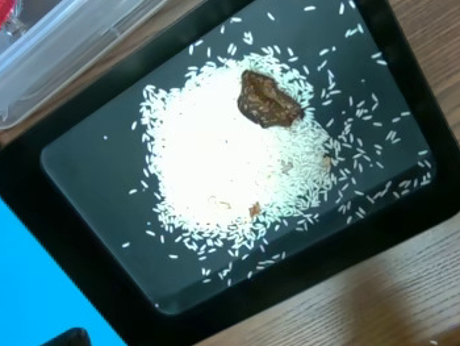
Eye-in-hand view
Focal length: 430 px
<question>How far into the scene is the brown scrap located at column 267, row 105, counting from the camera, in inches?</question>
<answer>approximately 11.2 in</answer>
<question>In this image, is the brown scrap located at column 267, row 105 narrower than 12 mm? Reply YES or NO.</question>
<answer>NO</answer>
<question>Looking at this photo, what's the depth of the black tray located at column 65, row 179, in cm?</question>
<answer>approximately 31.8 cm</answer>
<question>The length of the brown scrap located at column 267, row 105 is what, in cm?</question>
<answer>approximately 4.2 cm</answer>
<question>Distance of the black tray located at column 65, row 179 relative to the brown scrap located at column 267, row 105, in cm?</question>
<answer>approximately 16.3 cm</answer>
